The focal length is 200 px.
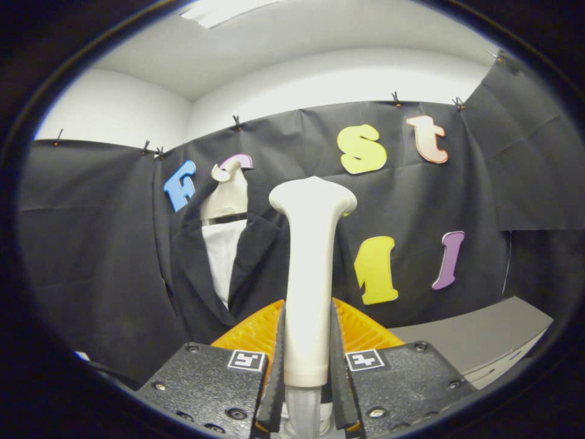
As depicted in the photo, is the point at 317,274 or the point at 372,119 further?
the point at 372,119

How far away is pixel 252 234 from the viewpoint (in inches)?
12.52

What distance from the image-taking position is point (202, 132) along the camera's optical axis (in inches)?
51.91

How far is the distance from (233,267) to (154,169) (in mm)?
1038

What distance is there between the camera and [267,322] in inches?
4.13

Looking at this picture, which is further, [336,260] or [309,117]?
[309,117]

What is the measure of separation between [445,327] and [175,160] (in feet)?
4.796

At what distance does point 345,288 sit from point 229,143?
0.922 m

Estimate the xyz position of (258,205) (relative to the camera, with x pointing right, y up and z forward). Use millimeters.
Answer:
(-59, 28, 335)

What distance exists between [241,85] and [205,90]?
1.628ft

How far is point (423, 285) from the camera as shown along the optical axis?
2.000 feet

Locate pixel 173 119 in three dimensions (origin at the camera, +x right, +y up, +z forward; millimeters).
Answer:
(-1129, 1048, 1322)

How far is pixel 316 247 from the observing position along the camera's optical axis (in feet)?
0.447

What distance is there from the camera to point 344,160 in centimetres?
73.7

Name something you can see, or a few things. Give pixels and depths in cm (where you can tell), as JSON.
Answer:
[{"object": "white shirt", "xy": [222, 256], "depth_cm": 34.6}, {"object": "pale mannequin form", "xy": [226, 195], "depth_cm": 37.8}, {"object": "grey tabletop", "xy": [476, 342]}, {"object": "white garment steamer", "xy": [310, 268], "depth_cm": 12.8}]

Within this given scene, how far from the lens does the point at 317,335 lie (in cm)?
9.8

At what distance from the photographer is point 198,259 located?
35.3 cm

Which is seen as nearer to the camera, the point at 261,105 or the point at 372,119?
the point at 372,119
